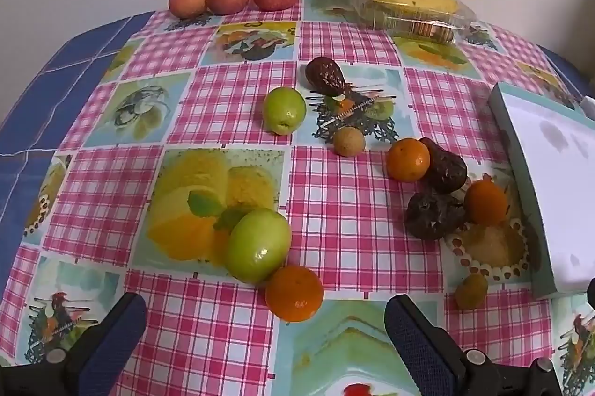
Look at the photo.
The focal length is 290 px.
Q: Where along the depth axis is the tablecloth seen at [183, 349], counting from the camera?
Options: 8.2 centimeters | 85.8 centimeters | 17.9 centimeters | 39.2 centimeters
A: 17.9 centimeters
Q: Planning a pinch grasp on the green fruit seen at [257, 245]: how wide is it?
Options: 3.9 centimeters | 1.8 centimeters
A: 3.9 centimeters
